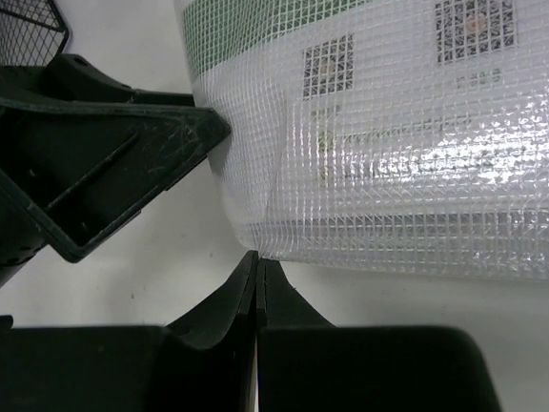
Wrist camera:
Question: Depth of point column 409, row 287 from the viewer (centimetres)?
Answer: 19.0cm.

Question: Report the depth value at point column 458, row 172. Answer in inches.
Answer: 4.1in.

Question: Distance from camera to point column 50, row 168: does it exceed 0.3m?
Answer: No.

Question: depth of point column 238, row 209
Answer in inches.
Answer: 6.3in.

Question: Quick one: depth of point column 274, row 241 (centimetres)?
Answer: 14.6cm.

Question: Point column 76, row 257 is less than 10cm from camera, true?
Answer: No.

